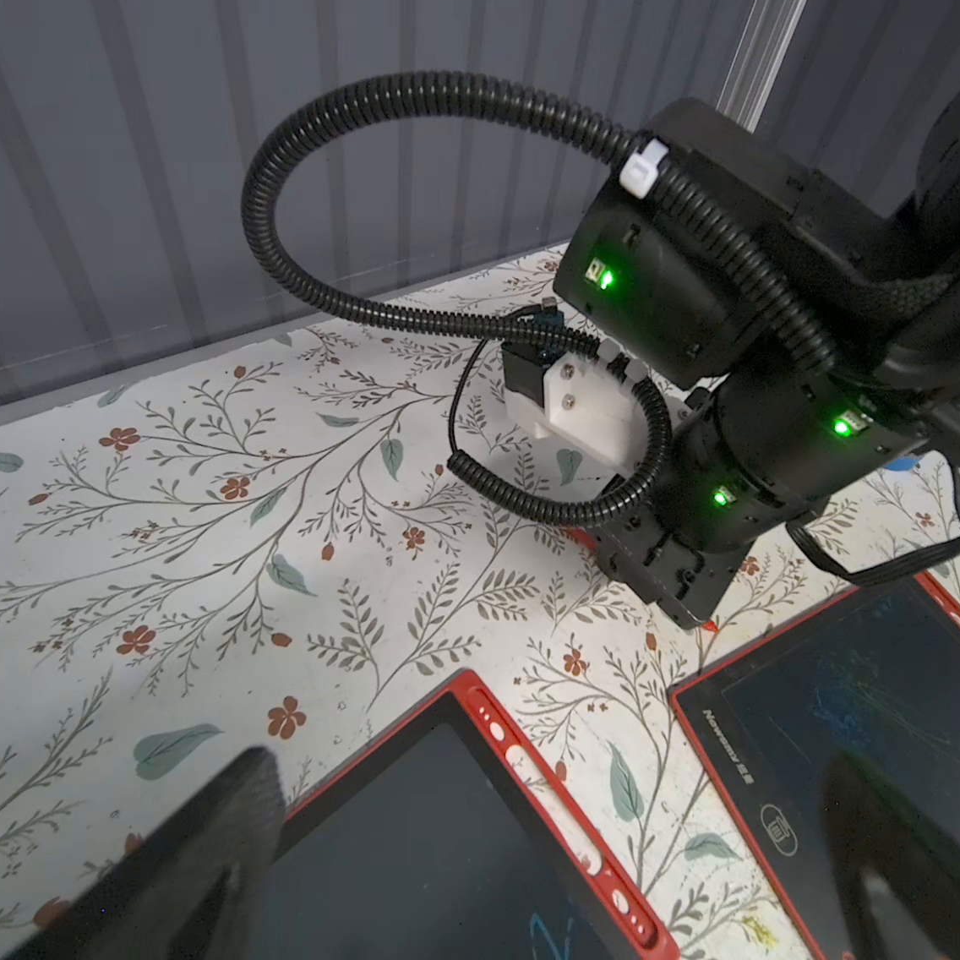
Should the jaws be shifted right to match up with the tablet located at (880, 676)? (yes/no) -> Yes.
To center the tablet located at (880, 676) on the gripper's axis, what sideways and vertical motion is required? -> 7.7 inches right, then 6.8 inches down.
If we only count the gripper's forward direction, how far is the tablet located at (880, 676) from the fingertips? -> About 7.0 inches.
